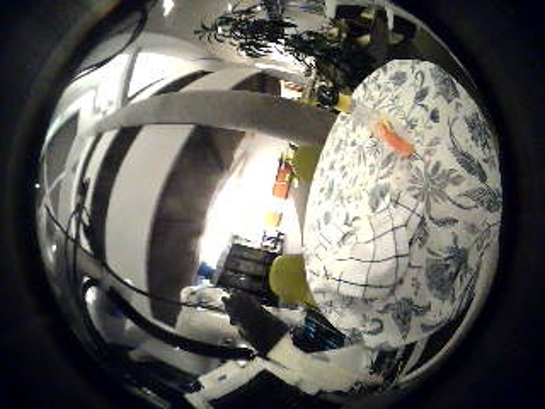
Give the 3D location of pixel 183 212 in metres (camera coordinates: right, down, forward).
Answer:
(-1.540, 0.179, 1.972)

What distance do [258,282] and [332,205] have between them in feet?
12.678

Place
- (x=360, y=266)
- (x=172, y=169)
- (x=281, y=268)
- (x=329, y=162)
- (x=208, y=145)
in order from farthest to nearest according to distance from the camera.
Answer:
(x=208, y=145), (x=172, y=169), (x=281, y=268), (x=329, y=162), (x=360, y=266)

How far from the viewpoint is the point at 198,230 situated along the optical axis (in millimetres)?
2594

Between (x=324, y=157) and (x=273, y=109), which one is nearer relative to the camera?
(x=324, y=157)

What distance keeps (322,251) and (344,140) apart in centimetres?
48.1

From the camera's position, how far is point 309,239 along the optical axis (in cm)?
67.2

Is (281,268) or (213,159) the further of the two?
(213,159)

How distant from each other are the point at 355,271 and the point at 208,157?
270.0 cm

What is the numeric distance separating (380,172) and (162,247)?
2.500 m

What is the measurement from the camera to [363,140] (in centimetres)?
36.0

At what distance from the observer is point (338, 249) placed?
1.001ft

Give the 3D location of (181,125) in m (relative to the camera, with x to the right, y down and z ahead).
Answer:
(-1.436, -1.220, 1.589)

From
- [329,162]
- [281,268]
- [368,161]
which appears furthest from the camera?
[281,268]

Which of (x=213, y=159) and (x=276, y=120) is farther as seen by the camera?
(x=213, y=159)

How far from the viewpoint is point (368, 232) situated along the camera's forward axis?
0.256m

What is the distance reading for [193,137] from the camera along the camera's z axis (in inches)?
65.38

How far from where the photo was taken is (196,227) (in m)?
2.513

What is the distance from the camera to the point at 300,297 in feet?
3.194

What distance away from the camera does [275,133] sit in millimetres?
1678

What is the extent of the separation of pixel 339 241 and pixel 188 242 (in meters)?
2.805

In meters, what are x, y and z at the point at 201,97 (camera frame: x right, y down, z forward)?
(-0.988, -1.470, 1.357)

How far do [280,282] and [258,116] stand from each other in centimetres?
190.4
